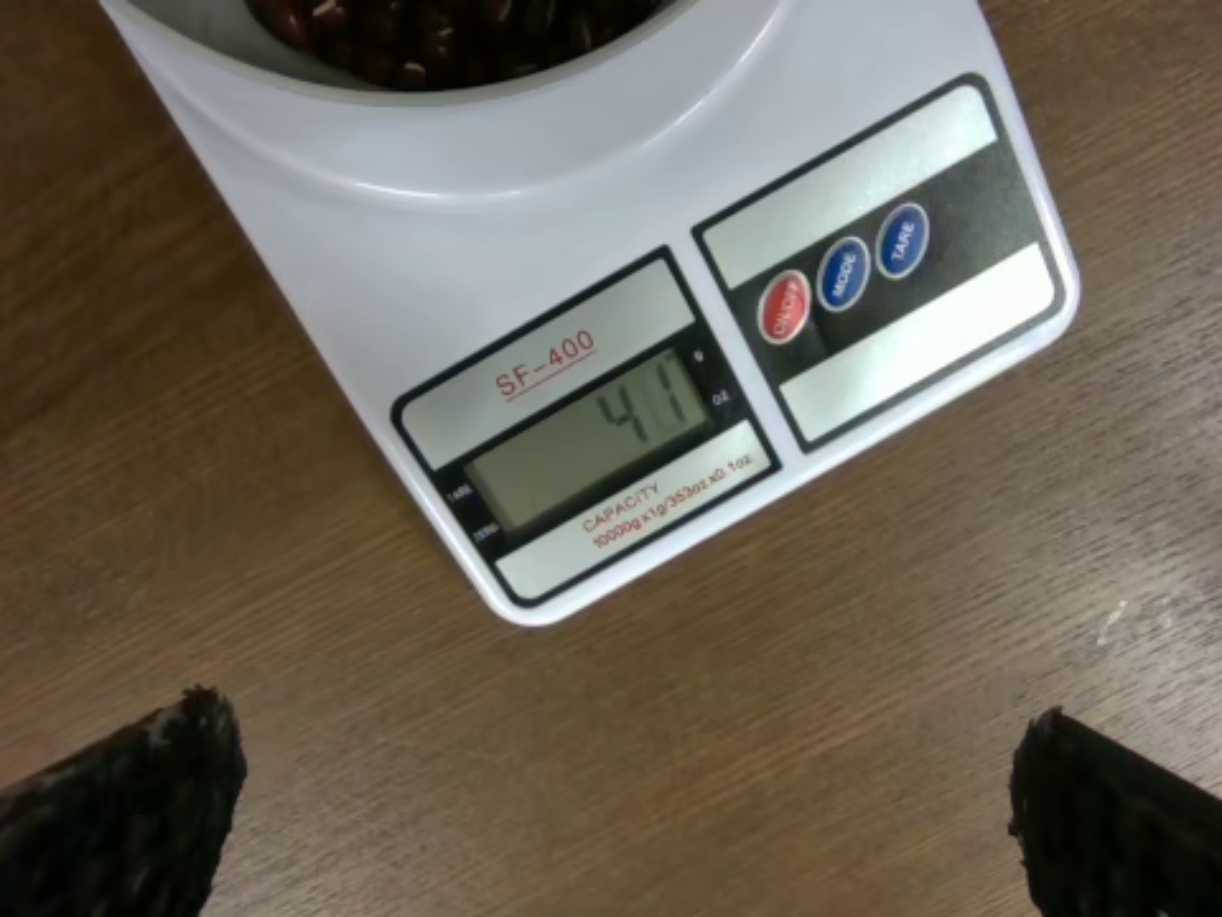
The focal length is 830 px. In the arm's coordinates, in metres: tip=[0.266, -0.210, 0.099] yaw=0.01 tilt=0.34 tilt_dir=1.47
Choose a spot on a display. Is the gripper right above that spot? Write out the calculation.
Display: at (637, 411)
Going straight down, the gripper lands at: (623, 560)
Error right in the image ≈ 0.003 m
Error up in the image ≈ 0.034 m
Image right, in the arm's axes = (cos(yaw), sin(yaw)) = (cos(0.01), sin(0.01)) = (1.000, 0.010)
Image up, in the arm's axes = (-sin(yaw), cos(yaw)) = (-0.010, 1.000)
Move = error right × image right + error up × image up = 0.003 × (1.000, 0.010) + 0.034 × (-0.010, 1.000) = (0.003, 0.034) m
Target = tip + move = (0.266, -0.210) + (0.003, 0.034) = (0.269, -0.176) m
Distance to move = √(0.003² + 0.034²) = 0.034 m
Lined up (within 0.02 m)? 0.034 ≥ 0.02, so no
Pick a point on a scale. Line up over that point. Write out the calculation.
Scale: at (660, 263)
Going straight down, the gripper lands at: (623, 560)
Error right in the image ≈ 0.008 m
Error up in the image ≈ 0.065 m
Image right, in the arm's axes = (cos(yaw), sin(yaw)) = (cos(0.01), sin(0.01)) = (1.000, 0.010)
Image up, in the arm's axes = (-sin(yaw), cos(yaw)) = (-0.010, 1.000)
Move = error right × image right + error up × image up = 0.008 × (1.000, 0.010) + 0.065 × (-0.010, 1.000) = (0.007, 0.065) m
Target = tip + move = (0.266, -0.210) + (0.007, 0.065) = (0.273, -0.145) m
Distance to move = √(0.007² + 0.065²) = 0.065 m
Lined up before the move (within 0.02 m)? 0.065 ≥ 0.02, so no
